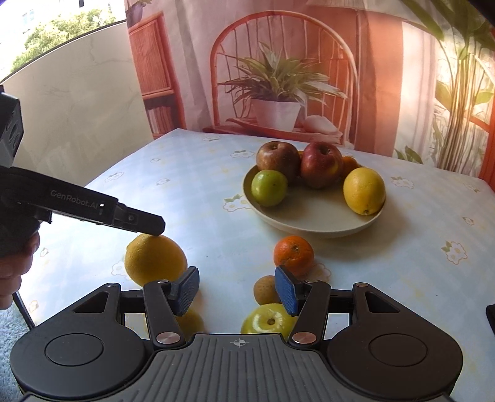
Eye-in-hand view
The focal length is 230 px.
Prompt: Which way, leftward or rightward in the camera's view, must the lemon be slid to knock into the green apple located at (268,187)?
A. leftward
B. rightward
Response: A

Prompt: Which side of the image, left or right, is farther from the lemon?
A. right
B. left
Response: B

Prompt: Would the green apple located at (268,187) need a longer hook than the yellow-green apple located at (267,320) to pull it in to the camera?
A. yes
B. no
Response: A

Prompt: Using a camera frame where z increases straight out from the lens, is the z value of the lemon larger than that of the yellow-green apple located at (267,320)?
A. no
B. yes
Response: B

